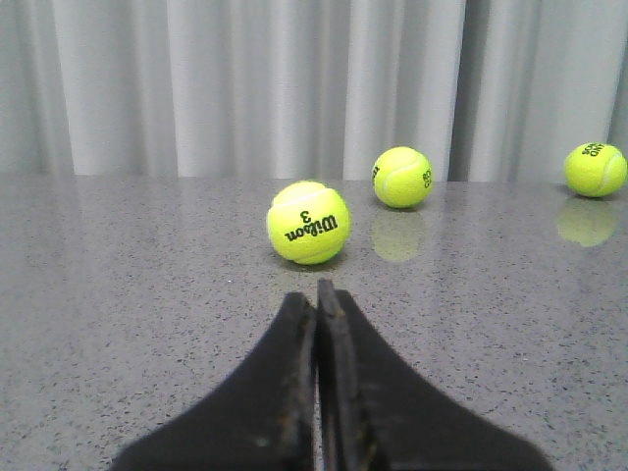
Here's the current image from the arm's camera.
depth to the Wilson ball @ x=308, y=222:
14.3 inches
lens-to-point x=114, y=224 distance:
19.1 inches
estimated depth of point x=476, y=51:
24.6 inches
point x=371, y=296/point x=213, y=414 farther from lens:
point x=371, y=296
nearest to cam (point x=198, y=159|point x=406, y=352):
point x=406, y=352
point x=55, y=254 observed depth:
16.3 inches
